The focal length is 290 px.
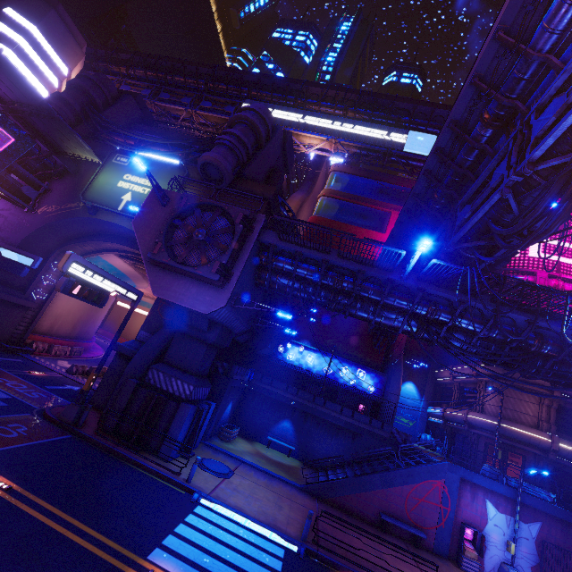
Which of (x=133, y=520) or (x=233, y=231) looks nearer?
(x=133, y=520)

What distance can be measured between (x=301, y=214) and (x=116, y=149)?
34.4 m

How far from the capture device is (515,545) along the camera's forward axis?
15.2 m

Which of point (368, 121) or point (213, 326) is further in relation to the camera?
point (368, 121)

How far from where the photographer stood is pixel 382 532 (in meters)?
15.8

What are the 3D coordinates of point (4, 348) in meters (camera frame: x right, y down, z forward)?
(-22.41, 4.94, 22.73)

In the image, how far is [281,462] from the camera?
21078mm

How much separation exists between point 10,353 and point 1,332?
6.67 ft

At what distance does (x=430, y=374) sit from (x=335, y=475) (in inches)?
839

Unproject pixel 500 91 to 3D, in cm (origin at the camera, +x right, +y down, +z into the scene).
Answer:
(790, -717, 1055)

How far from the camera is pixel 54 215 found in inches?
928

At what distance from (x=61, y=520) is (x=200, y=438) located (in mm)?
9904

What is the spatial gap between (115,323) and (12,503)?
217ft

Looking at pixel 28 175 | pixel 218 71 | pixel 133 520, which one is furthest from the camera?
pixel 218 71

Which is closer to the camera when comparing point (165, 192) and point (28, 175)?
point (165, 192)

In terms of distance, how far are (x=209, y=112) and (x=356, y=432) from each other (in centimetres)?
4931

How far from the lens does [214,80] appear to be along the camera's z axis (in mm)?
48469

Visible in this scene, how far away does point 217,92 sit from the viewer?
4872 centimetres

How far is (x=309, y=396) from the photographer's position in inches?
990

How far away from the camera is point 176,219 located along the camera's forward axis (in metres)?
15.3

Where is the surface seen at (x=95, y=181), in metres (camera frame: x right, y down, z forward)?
(-15.75, -8.60, 23.61)

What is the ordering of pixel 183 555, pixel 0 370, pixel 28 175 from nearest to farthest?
1. pixel 183 555
2. pixel 0 370
3. pixel 28 175

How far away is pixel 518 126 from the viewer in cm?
973
